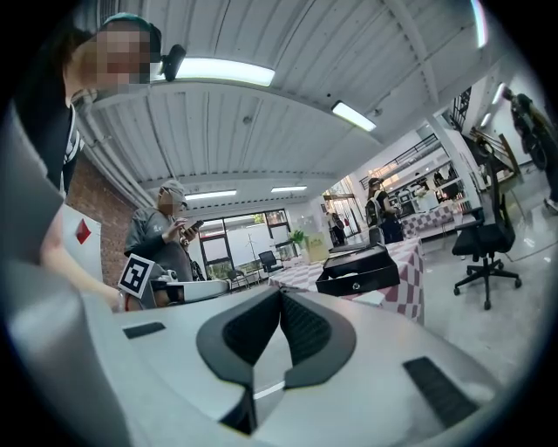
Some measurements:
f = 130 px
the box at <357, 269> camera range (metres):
0.42
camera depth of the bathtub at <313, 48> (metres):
Can't see any bathtub
